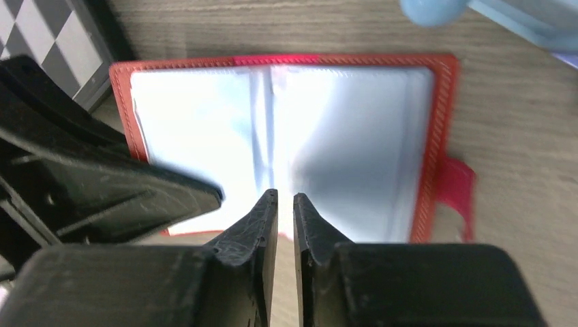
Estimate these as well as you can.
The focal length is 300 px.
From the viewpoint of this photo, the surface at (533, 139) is 11 cm away.
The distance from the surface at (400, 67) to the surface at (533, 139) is 6 cm.
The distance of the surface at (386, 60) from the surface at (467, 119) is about 4 cm.
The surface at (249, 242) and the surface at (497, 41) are 11 cm apart.
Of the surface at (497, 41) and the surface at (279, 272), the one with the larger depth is the surface at (279, 272).
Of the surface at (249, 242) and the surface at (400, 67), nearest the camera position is the surface at (249, 242).
